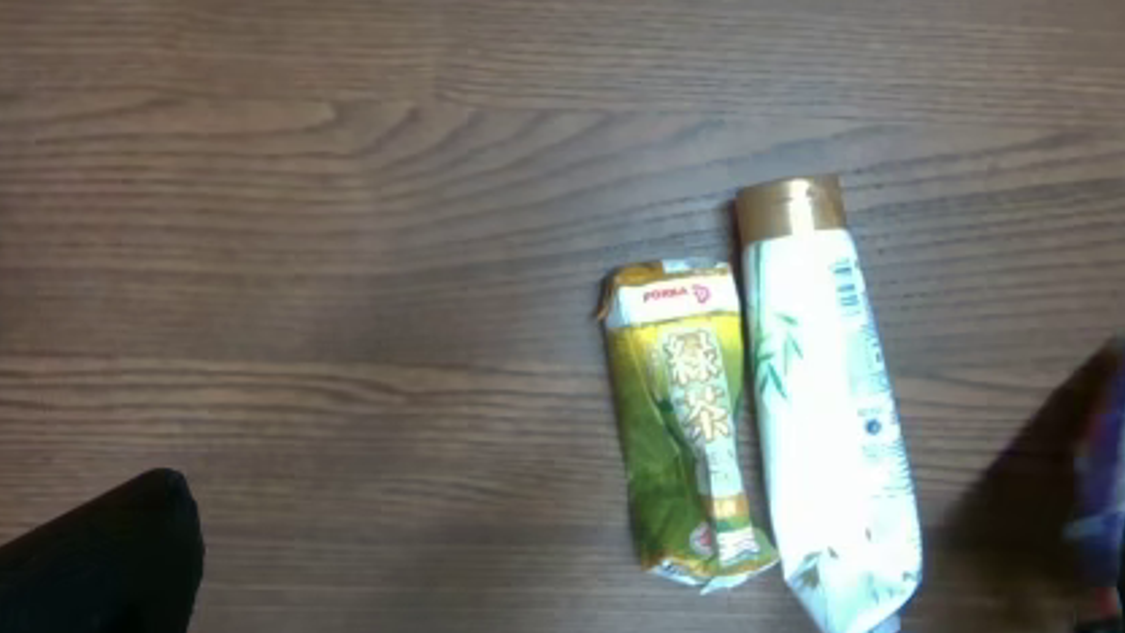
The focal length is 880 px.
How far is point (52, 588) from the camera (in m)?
0.072
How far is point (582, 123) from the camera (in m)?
0.427
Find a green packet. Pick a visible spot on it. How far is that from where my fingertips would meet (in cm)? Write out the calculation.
Where the fingertips would meet: pixel (636, 521), depth ≈ 9.5 cm
Green packet: pixel (674, 304), depth ≈ 37.3 cm
Forward = object depth − fingertip depth = 37.3 − 9.5 = 27.8 cm
Right of the fingertips ≈ 1.3 cm
Down from the fingertips ≈ 0.6 cm
Distance = √(forward² + right² + down²) = √(27.8² + 1.3² + 0.6²) = 27.8 cm
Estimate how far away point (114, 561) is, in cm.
8.0
